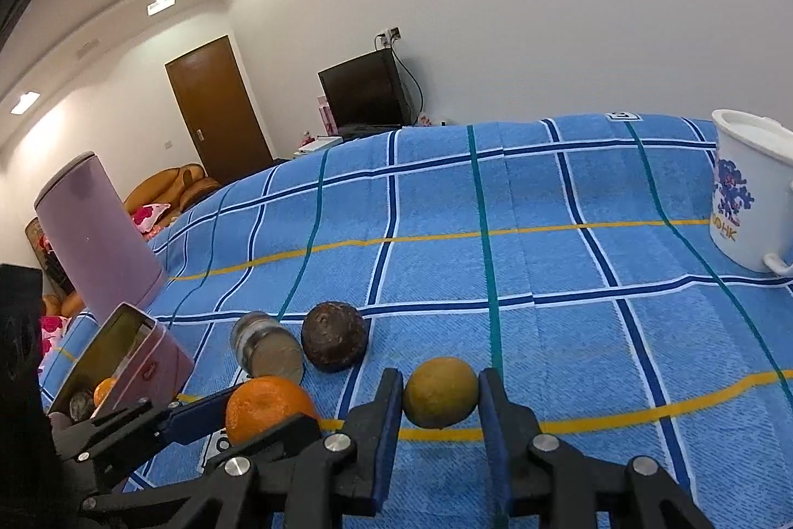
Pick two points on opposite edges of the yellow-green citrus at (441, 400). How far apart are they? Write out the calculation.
Real size ≈ 2.6 cm
Opposite edges: (441, 357), (441, 429)
Apparent size = 429 - 357 = 72 px
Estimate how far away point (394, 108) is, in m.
1.56
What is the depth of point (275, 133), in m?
3.32
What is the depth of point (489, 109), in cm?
133.3
